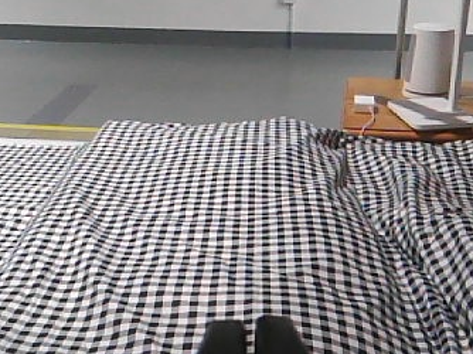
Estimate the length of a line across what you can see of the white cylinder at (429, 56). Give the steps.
Physical size ≈ 18.9 cm
Edge pixels: (426, 96), (433, 24)
Size in the image = √((433 - 426)² + (96 - 24)²) = 72 px
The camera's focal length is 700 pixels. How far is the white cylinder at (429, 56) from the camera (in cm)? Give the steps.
Depth = focal length · physical size / size in the image = 700 · 18.9 / 72 = 183.7 cm
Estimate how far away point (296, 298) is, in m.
0.828
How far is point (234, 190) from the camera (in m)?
1.122
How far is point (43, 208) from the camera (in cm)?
111.1
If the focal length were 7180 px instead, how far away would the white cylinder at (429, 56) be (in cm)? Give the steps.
Depth = focal length · physical size / size in the image = 7180 · 18.9 / 72 = 1884.8 cm
